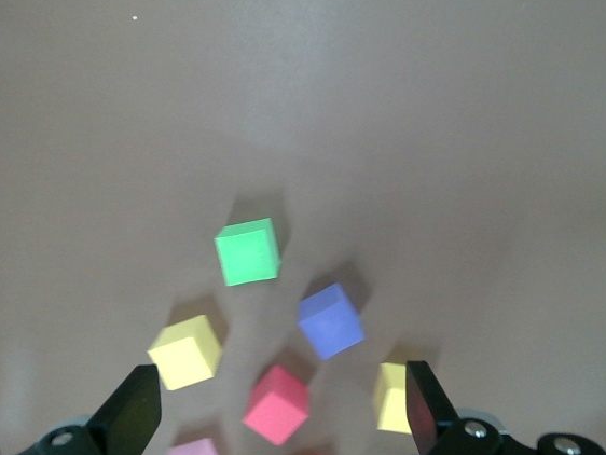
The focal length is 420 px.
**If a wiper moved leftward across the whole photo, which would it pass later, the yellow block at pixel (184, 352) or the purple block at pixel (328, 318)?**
The yellow block.

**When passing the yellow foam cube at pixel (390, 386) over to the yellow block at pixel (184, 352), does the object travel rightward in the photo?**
No.

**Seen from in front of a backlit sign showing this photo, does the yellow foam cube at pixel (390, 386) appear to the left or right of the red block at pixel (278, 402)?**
Right.

